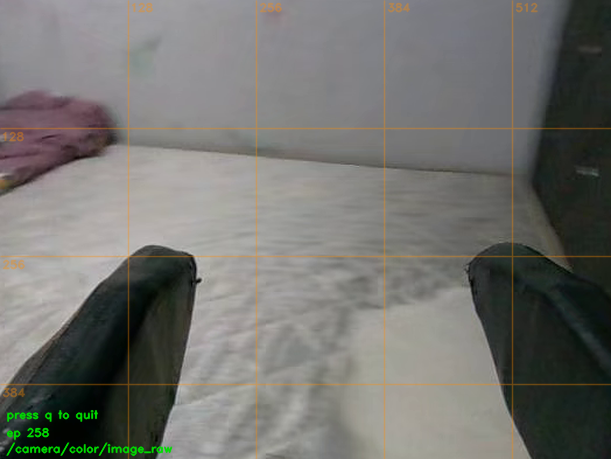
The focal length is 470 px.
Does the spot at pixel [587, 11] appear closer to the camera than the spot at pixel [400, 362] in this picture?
no
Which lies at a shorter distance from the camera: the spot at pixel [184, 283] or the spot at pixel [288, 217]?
the spot at pixel [184, 283]
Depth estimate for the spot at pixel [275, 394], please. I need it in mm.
561 mm
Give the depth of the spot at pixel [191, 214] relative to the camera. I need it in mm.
1009 mm
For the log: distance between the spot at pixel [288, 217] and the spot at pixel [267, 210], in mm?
58 mm
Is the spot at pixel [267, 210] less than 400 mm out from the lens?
no
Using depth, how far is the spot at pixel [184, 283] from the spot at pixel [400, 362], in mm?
367 mm
